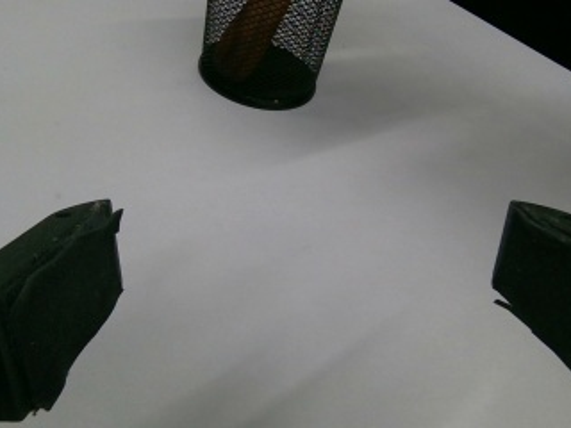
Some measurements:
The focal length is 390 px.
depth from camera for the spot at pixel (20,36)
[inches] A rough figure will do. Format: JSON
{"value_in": 9}

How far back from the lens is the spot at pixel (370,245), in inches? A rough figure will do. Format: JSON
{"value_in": 8}

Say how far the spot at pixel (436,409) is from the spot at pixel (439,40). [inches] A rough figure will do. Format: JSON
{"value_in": 16}

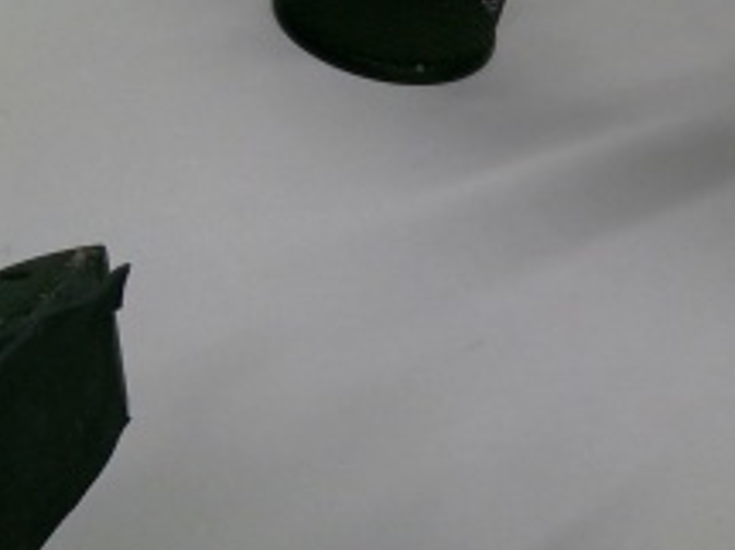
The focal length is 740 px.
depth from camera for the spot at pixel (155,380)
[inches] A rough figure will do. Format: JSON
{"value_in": 6}

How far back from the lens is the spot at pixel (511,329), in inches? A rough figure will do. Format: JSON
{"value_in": 7}

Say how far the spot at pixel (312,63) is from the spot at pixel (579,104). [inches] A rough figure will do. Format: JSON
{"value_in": 4}

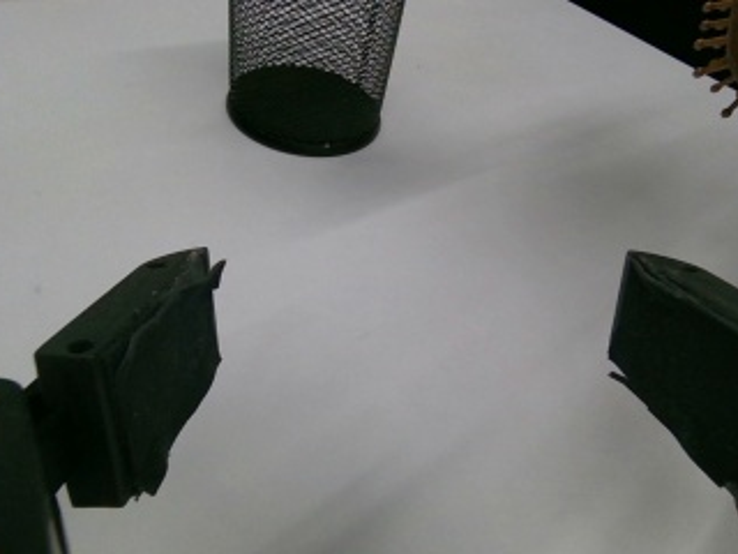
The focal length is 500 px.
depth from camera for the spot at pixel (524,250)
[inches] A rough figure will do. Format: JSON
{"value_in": 9}

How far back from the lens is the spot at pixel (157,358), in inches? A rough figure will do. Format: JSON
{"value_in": 3}

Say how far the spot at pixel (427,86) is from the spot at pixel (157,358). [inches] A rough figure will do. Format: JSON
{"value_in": 12}

